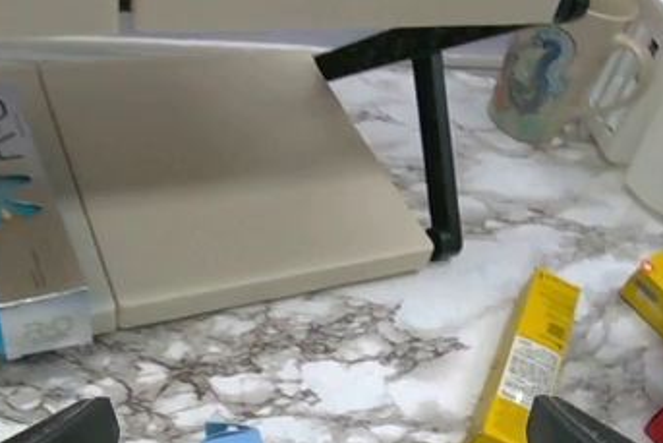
Which way, left or right, is the correct direction to pan the camera to centre the beige board at pixel 232,186? Left
Panning which way, right or left, would be a mistake if you want the beige board at pixel 232,186 centred in the shot? Right
